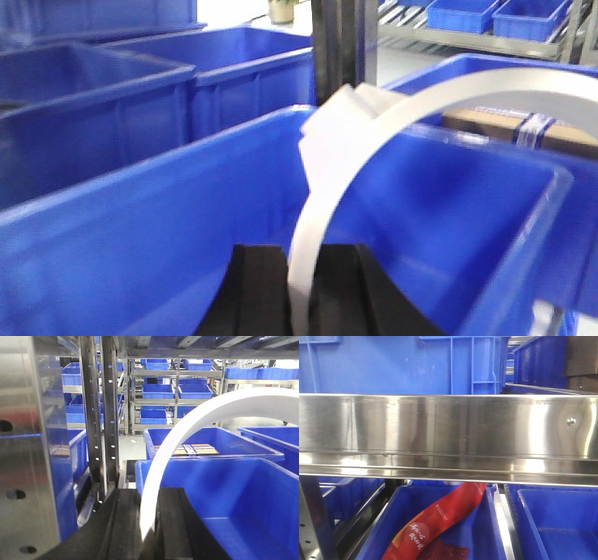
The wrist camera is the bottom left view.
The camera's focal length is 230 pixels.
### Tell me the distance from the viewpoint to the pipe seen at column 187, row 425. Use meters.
0.110 meters

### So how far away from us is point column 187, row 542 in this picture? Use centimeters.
7.3 centimeters

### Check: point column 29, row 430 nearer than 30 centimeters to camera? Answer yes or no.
Yes

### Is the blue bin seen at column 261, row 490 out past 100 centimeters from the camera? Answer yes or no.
No

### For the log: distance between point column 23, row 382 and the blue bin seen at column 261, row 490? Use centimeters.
57.4 centimeters

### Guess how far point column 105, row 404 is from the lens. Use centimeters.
81.9 centimeters

